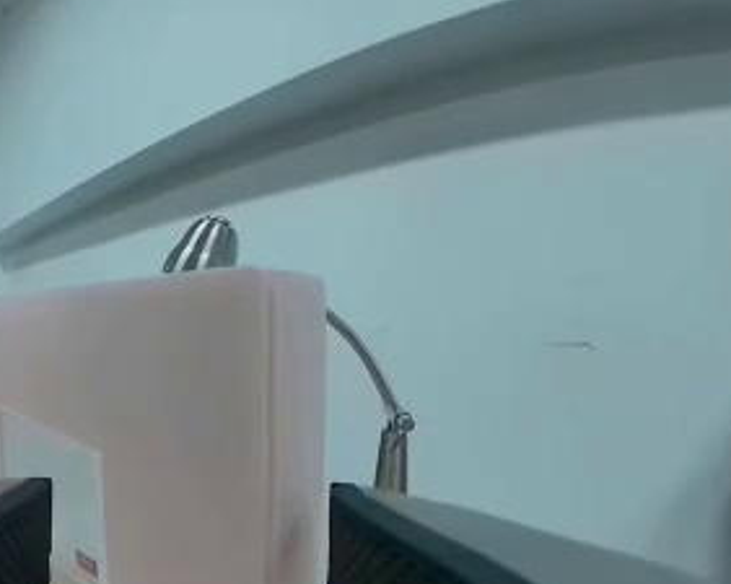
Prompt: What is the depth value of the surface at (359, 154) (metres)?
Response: About 0.787 metres.

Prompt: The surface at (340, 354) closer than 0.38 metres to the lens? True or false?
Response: False.

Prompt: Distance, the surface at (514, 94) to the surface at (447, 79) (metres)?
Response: About 0.124 metres.

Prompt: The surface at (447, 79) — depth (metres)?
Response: About 0.728 metres.

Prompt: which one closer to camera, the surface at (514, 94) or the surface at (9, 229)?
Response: The surface at (514, 94).

